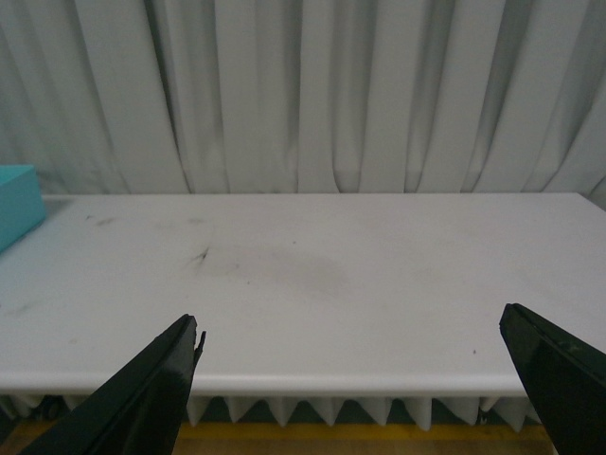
[request] What depth does the camera see point (x=417, y=268) at, in inches?
[reply] Somewhere near 22 inches.
[request] Which is the closer of the two, point (x=263, y=84) or point (x=267, y=194)?
[reply] That would be point (x=263, y=84).
[request] How far from the camera would you say point (x=492, y=61) is, in inches?
[reply] 25 inches.
[request] What's the depth of point (x=38, y=147) in this frame, in inches?
[reply] The depth is 27 inches.
[request] I'm checking: point (x=153, y=113) further than 58 inches from the camera? (Y/N)
[reply] N
